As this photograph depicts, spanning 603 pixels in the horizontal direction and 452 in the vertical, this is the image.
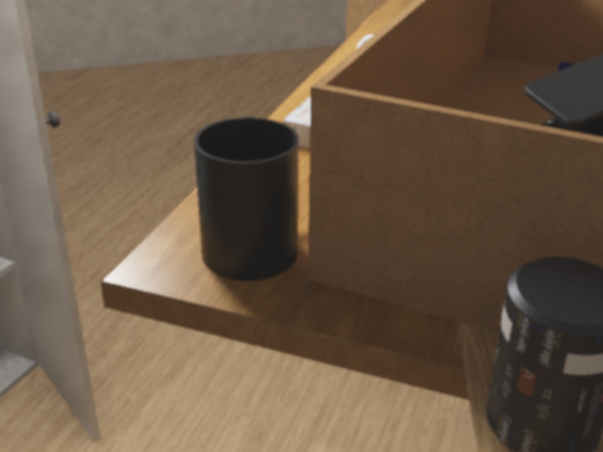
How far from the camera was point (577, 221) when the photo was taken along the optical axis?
0.508 meters

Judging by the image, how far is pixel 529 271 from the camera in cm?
46.0

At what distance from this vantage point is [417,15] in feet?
2.374

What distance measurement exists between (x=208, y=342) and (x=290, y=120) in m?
1.122

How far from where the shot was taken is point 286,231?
630 millimetres

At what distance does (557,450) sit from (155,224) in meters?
1.938

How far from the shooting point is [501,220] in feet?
1.747

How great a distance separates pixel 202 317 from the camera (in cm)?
61.5

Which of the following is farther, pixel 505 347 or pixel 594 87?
pixel 594 87

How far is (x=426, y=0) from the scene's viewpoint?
741 mm

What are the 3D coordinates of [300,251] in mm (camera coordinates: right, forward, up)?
(-1, 673, -23)

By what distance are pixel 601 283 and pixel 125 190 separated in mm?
2154

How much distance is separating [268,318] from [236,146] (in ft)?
0.506

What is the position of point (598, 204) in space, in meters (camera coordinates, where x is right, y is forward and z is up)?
(0.194, 0.496, 0.014)

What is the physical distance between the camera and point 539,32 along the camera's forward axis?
103.6cm
